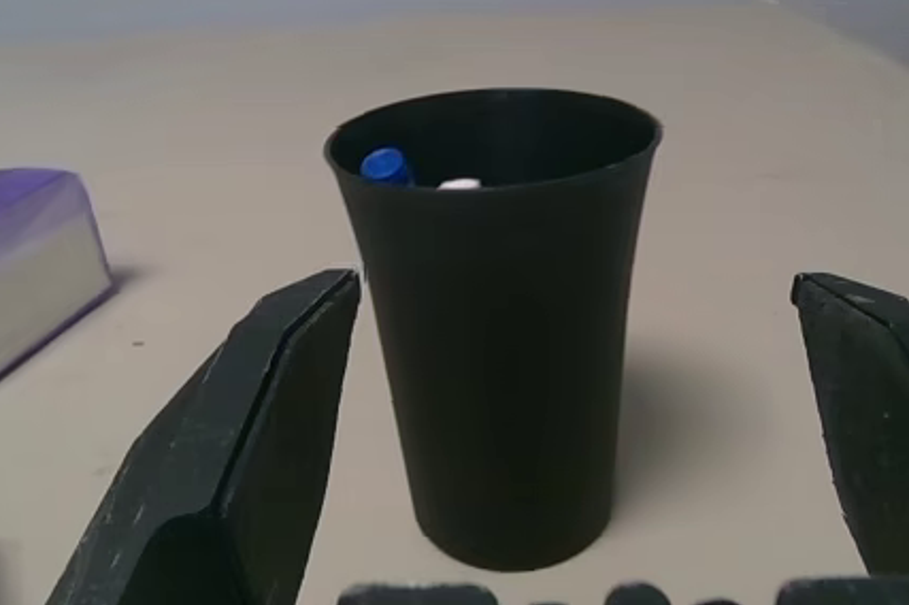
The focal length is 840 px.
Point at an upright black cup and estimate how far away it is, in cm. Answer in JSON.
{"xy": [501, 326], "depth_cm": 19.3}
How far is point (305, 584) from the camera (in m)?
0.226
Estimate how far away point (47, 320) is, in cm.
35.6
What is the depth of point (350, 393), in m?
0.310
